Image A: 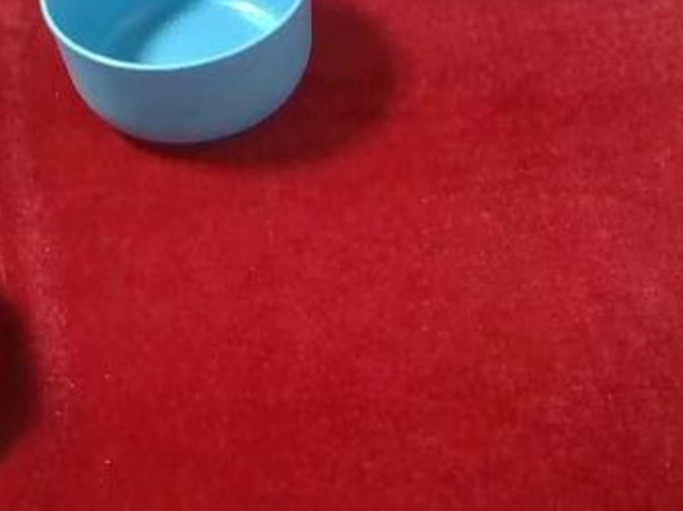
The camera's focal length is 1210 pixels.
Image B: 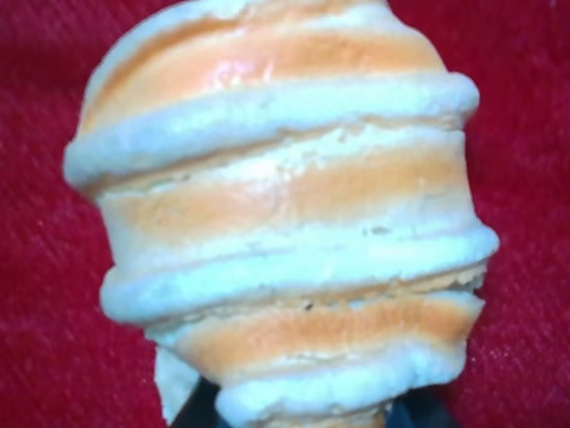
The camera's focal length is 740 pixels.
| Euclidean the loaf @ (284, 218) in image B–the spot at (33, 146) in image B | 2.8in. |
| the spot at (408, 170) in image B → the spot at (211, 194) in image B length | 1.0in. |
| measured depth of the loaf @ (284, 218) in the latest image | 3.5in. |
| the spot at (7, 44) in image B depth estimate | 5.5in. |
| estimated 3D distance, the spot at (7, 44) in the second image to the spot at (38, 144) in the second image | 0.8in. |
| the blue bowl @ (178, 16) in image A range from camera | 22.2in. |
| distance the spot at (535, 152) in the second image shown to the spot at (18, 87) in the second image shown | 3.8in. |
